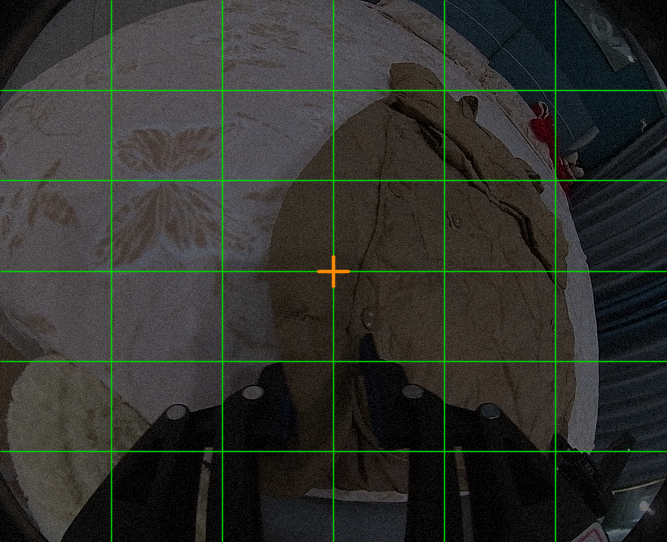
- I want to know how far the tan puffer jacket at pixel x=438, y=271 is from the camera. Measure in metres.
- Around 0.164 m.
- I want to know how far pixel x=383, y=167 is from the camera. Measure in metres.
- About 0.175 m.
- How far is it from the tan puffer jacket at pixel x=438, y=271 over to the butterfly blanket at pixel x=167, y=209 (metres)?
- I'd say 0.171 m.
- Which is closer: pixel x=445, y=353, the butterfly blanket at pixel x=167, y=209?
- I'd say the butterfly blanket at pixel x=167, y=209.
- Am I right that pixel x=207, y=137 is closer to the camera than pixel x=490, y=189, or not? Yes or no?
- yes
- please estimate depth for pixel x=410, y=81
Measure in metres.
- Pixel x=410, y=81 sits about 0.251 m away.
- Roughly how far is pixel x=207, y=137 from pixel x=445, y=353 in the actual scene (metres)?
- Estimated: 0.208 m.
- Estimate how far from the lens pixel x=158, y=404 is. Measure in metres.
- Looks like 0.089 m.
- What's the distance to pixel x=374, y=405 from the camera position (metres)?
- Roughly 0.074 m.
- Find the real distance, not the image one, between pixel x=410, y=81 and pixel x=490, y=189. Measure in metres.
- approx 0.173 m
